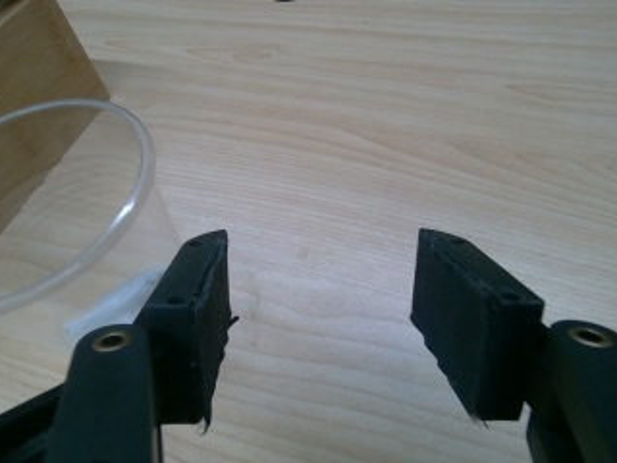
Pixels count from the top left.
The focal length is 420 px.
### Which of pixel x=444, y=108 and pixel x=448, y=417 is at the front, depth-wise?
pixel x=448, y=417

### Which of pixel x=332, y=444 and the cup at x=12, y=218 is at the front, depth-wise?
pixel x=332, y=444

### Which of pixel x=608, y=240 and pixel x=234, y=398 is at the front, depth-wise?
pixel x=234, y=398

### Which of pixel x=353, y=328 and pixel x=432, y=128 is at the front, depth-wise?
pixel x=353, y=328

